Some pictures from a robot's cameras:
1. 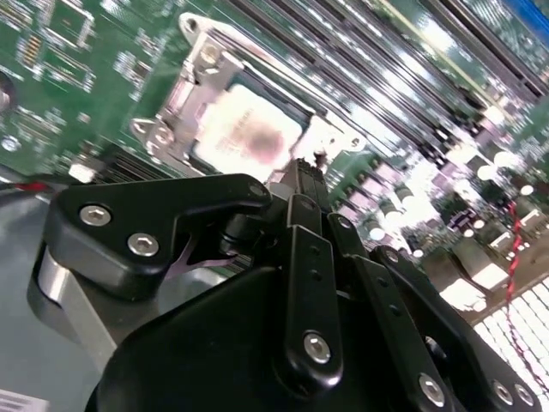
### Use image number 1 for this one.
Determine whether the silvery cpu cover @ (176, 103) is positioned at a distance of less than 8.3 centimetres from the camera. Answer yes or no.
no

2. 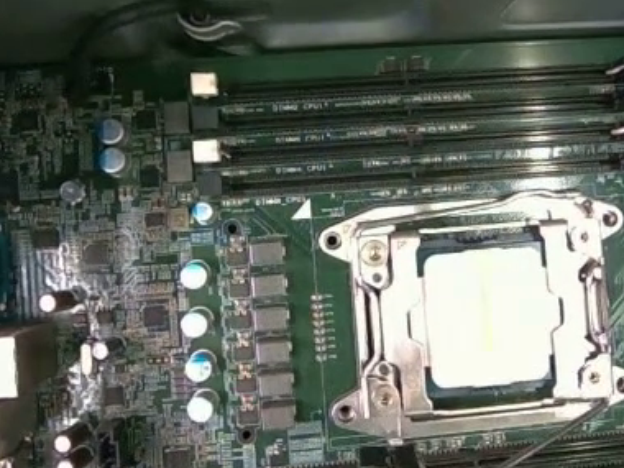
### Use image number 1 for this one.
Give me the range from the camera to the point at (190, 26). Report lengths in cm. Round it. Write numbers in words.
fifteen centimetres

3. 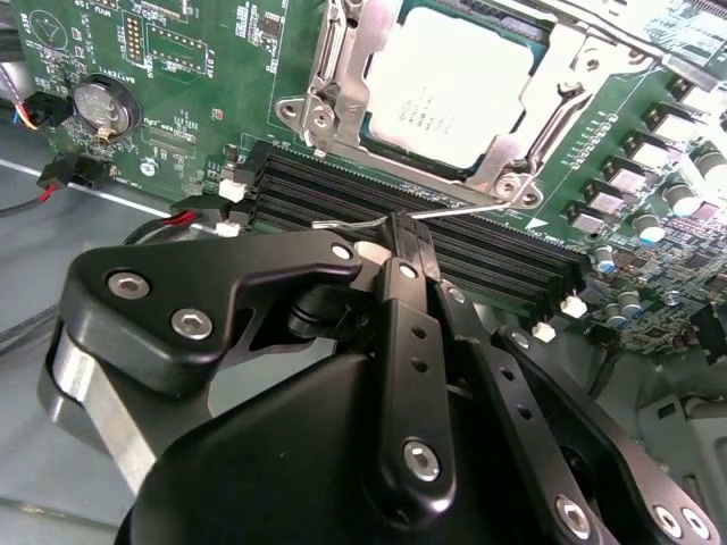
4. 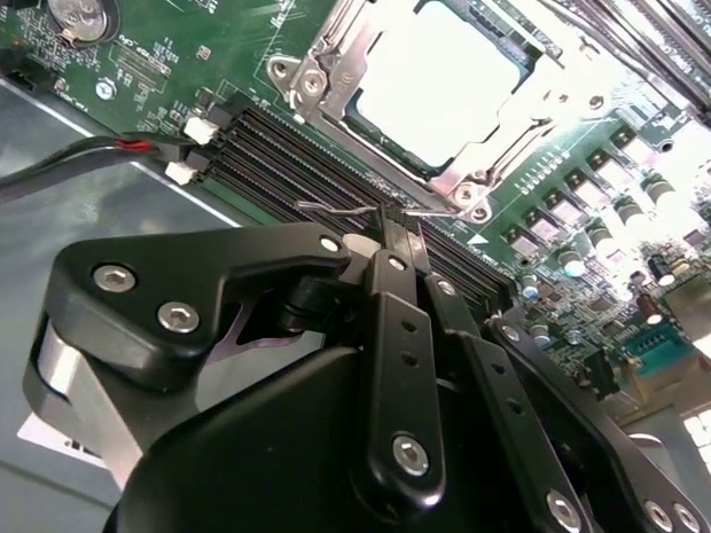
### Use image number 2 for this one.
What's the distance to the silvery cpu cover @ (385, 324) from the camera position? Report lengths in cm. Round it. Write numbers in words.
twenty-one centimetres

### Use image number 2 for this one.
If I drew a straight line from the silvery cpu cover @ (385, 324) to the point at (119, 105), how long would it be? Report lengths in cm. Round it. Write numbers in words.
eleven centimetres

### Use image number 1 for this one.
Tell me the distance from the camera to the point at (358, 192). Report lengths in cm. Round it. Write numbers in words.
eighteen centimetres

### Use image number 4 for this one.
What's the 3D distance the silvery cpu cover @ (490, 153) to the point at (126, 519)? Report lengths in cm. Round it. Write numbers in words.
fifteen centimetres

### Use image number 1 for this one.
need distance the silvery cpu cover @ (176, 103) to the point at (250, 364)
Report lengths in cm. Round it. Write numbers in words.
thirteen centimetres

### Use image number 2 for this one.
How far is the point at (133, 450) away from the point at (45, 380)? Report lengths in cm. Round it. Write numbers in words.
four centimetres

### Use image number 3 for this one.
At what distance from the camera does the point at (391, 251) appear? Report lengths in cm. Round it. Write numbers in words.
fourteen centimetres

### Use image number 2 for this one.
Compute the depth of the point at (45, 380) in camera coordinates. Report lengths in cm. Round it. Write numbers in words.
twenty centimetres

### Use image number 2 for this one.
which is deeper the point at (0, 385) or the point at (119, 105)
the point at (119, 105)

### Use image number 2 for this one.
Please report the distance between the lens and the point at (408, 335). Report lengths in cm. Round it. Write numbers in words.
twenty-one centimetres

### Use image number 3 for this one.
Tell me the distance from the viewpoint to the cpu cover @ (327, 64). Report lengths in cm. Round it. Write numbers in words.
fourteen centimetres

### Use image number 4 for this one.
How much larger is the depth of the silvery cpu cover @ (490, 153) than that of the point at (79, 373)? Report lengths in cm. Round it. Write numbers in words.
nine centimetres

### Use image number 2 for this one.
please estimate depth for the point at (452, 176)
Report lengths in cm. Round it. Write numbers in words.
twenty-one centimetres

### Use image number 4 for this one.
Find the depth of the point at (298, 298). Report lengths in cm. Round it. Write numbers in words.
eleven centimetres

